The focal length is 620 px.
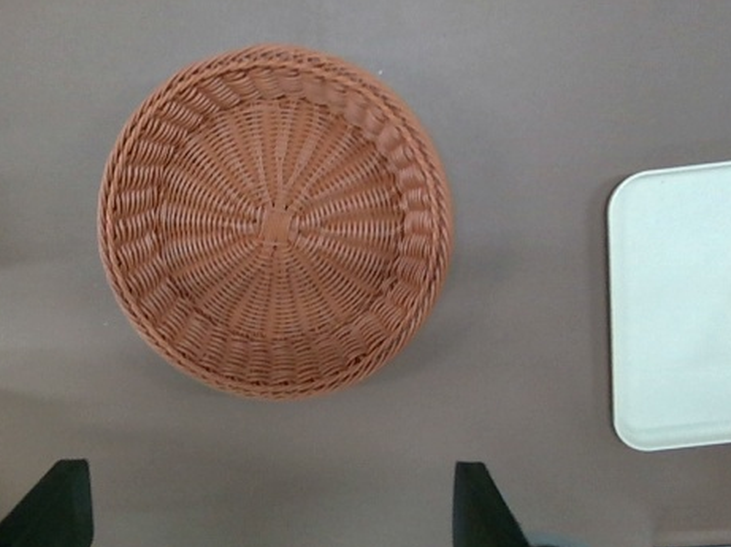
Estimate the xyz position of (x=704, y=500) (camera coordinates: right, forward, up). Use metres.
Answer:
(0.331, 0.624, -0.223)

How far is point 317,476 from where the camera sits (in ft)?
1.994

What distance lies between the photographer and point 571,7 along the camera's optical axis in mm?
526

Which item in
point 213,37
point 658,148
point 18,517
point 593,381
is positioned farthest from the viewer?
point 593,381

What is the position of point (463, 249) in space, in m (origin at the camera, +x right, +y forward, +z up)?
(0.088, 0.565, 0.021)

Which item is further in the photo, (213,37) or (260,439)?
(260,439)

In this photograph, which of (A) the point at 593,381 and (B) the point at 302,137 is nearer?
(B) the point at 302,137

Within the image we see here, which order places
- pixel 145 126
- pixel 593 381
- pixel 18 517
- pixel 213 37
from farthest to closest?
pixel 593 381
pixel 213 37
pixel 145 126
pixel 18 517

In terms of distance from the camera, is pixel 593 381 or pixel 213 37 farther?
pixel 593 381

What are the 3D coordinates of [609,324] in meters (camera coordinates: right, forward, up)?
(0.225, 0.584, -0.047)

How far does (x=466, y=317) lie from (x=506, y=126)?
175 mm

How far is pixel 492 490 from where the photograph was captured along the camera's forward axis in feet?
0.439

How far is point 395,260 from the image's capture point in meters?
0.548

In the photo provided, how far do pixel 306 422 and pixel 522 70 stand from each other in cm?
37.7

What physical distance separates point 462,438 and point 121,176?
1.296 feet

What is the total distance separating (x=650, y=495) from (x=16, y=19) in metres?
0.737

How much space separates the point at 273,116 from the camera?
0.522 meters

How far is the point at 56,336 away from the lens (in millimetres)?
570

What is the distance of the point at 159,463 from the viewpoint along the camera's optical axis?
0.601 m

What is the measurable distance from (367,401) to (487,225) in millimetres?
201

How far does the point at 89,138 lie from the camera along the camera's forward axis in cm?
53.3

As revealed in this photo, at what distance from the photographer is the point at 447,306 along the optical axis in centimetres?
57.6

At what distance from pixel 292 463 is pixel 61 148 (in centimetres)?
36.9
